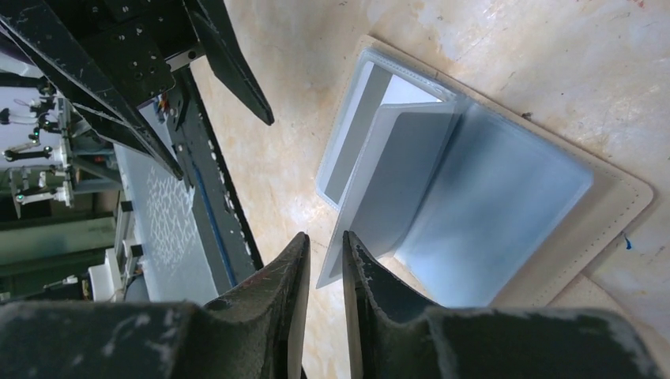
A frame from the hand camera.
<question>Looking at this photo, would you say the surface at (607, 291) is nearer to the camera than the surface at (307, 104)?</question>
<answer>Yes.</answer>
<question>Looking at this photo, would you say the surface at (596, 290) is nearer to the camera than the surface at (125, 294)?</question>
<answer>Yes.</answer>
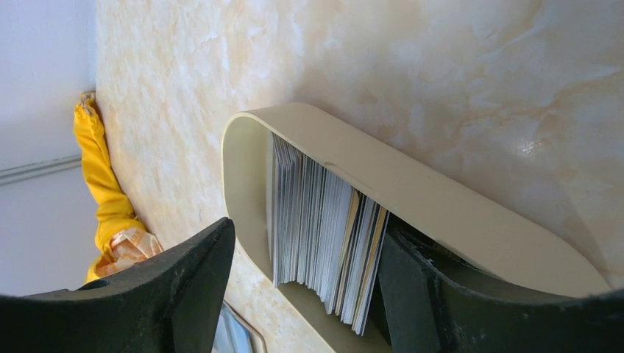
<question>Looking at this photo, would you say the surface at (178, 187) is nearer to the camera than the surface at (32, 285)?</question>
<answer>Yes.</answer>
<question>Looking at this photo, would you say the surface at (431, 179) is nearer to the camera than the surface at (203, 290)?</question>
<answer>No.</answer>
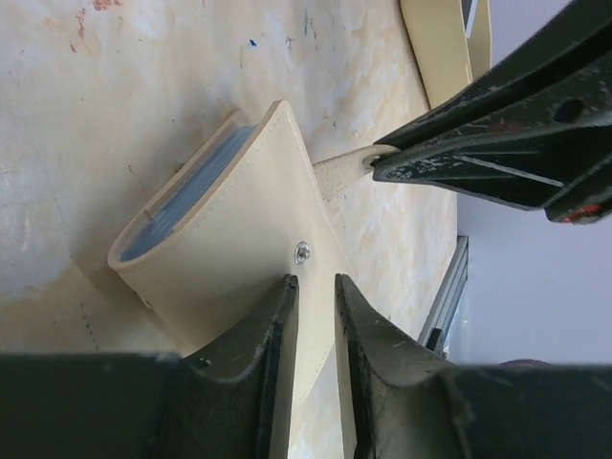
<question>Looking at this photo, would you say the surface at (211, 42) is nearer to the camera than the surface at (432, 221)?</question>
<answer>Yes.</answer>
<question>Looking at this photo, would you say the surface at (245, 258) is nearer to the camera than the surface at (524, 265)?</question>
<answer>Yes.</answer>
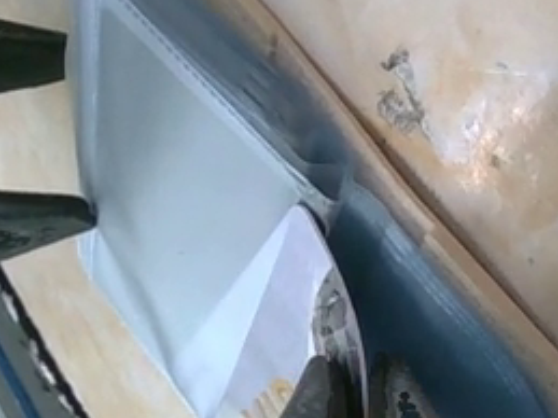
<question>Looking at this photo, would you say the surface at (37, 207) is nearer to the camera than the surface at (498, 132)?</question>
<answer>No.</answer>
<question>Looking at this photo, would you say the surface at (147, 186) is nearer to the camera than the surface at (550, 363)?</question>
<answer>No.</answer>
